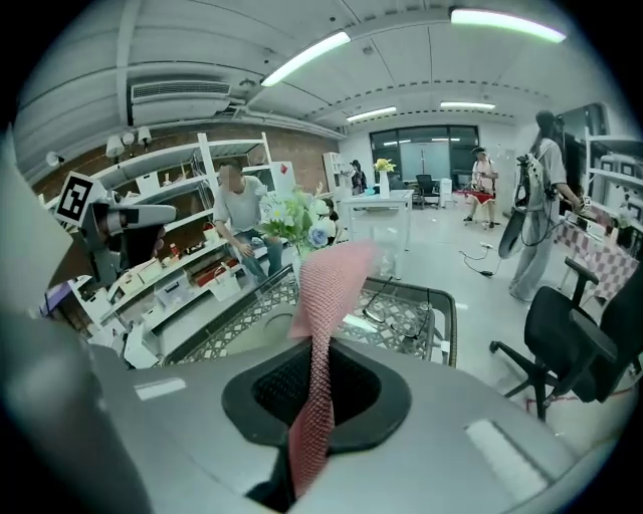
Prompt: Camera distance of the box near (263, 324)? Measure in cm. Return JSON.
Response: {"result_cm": 33.0}

